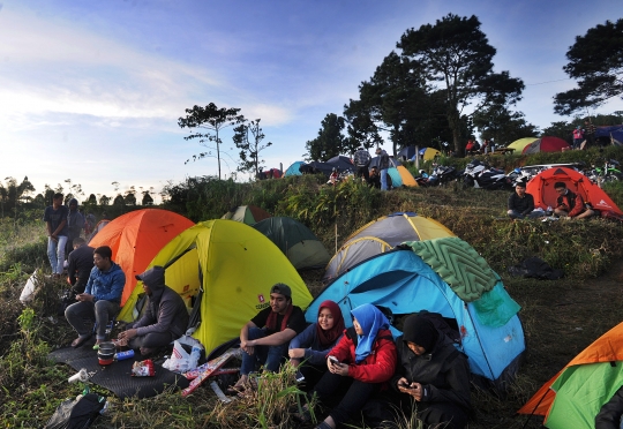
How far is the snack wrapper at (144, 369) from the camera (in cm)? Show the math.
Endpoints: (131, 369), (154, 369)
True size ≈ 21.1 cm
Size in the image = 154 - 131 = 23 px
Focal length ≈ 420 px
Depth = focal length · true size / size in the image = 420 · 21.1 / 23 = 385.3 cm
